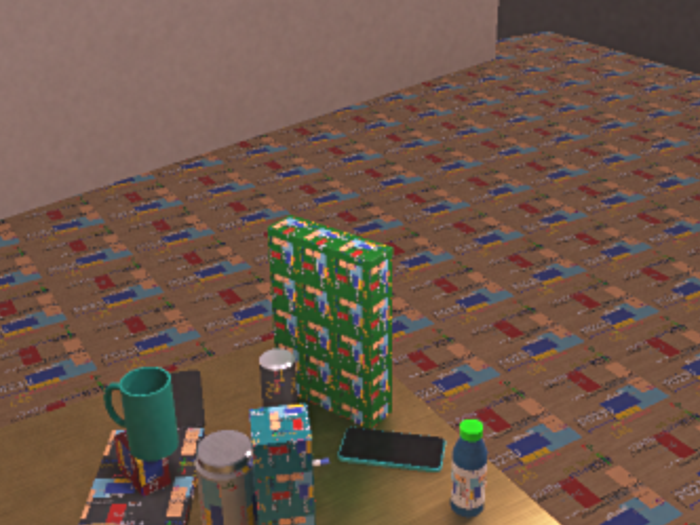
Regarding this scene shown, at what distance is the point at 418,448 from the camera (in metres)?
1.331

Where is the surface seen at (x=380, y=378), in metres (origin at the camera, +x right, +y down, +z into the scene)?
(0.047, 0.181, 1.361)

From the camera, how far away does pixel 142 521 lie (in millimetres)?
1188

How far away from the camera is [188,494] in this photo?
4.041ft

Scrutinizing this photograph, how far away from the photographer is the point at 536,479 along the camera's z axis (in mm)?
2509

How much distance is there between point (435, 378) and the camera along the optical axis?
2.943 m

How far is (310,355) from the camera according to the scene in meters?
1.402

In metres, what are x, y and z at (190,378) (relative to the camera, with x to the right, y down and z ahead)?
(-0.265, 0.199, 1.498)

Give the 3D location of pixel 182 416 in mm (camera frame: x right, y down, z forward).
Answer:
(-262, 246, 1408)

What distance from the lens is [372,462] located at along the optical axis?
130.8 centimetres

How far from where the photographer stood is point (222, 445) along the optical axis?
1.155m

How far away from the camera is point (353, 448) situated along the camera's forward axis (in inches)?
52.52
